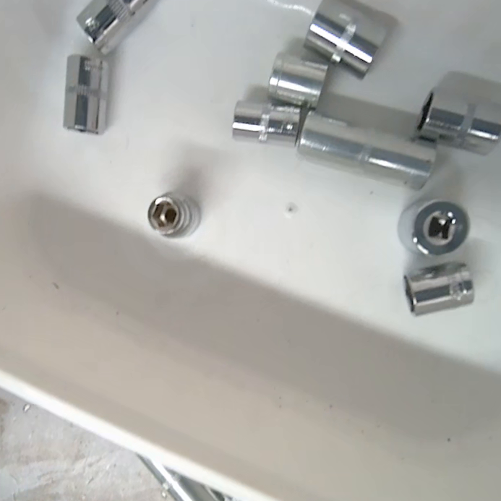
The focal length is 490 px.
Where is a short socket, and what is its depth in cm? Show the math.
Location: (345, 36)
Endpoints: (314, 14), (378, 51)
Size in pixels = sqrt((378 - 314)^2 + (51 - 14)^2) = 74 px
Actual size ≈ 2.6 cm
Depth = focal length * actual size / size in pixels = 490 * 2.6 / 74 = 17.2 cm
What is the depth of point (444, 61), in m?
0.177
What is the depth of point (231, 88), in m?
0.194
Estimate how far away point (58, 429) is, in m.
0.234
